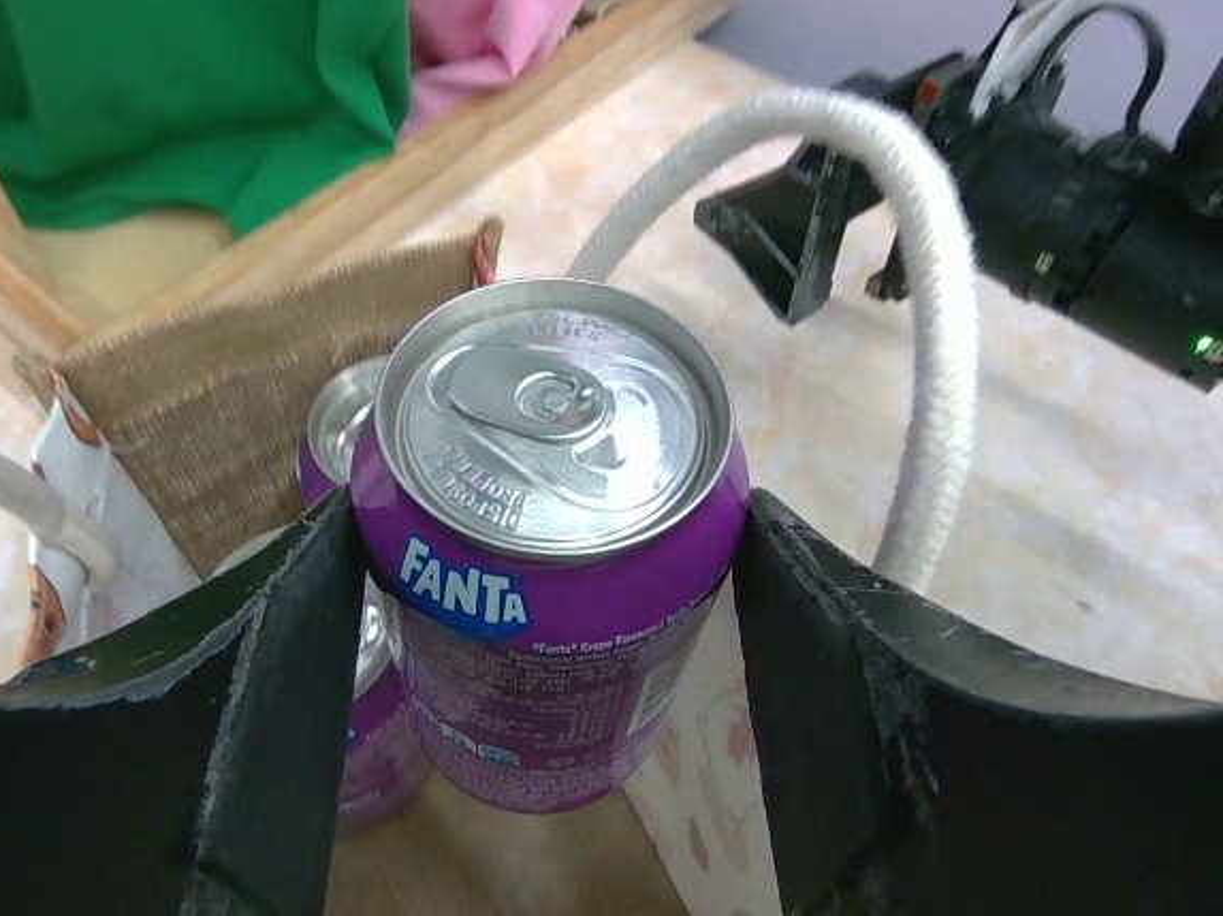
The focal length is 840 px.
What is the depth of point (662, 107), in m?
0.574
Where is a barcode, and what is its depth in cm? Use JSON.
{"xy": [656, 692], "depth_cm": 14.5}
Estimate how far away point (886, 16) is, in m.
0.603
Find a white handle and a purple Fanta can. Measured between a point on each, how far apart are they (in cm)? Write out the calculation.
White handle: at (865, 131), depth ≈ 14.0 cm
Purple Fanta can: at (551, 472), depth ≈ 12.2 cm
Offset in the image plane ≈ 7.7 cm
Depth offset = 14.0 - 12.2 = 1.8 cm
Distance = √(offset in the image plane² + depth offset²) = √(7.7² + 1.8²) = 7.9 cm
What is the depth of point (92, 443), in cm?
21.8
